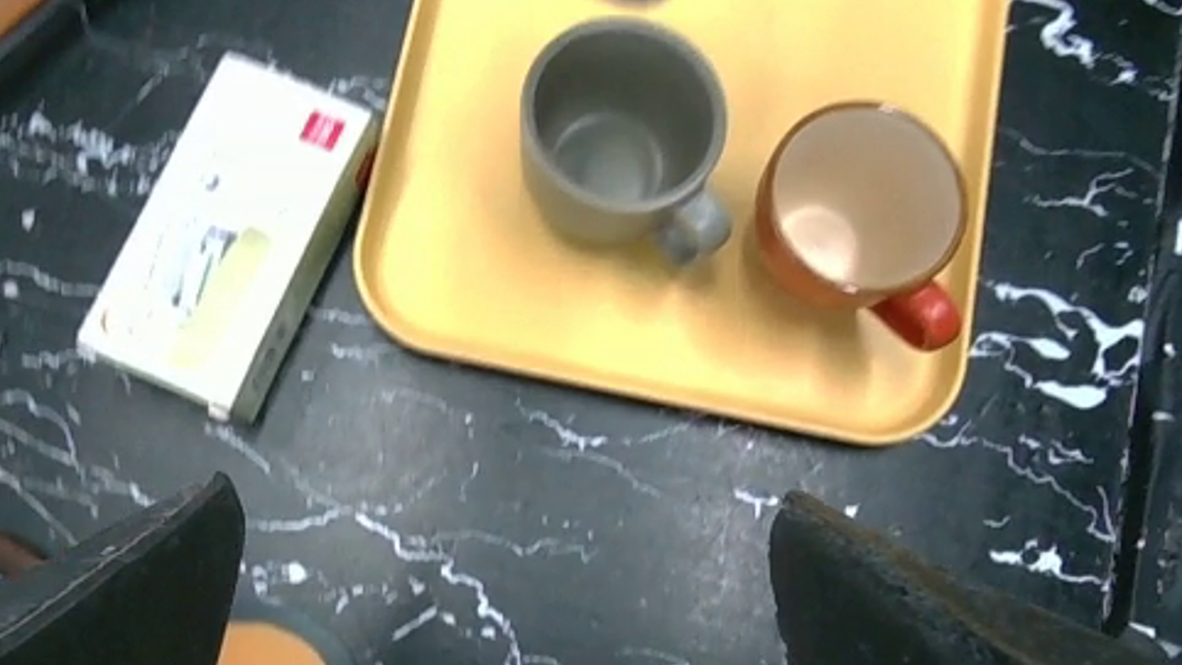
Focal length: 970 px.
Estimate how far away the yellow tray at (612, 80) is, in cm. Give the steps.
Real span ≈ 22.1 cm
Endpoints: (402, 55), (991, 127)
Span in pixels = sqrt((991 - 402)^2 + (127 - 55)^2) = 593 px
Distance = focal length * real span / span in pixels = 970 * 22.1 / 593 = 36.2 cm
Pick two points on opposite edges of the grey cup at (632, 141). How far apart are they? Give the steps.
Real span ≈ 6.5 cm
Endpoints: (520, 146), (724, 137)
Span in pixels = sqrt((724 - 520)^2 + (146 - 137)^2) = 204 px
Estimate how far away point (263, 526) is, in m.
0.33
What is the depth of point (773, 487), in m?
0.34
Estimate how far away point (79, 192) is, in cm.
35.1
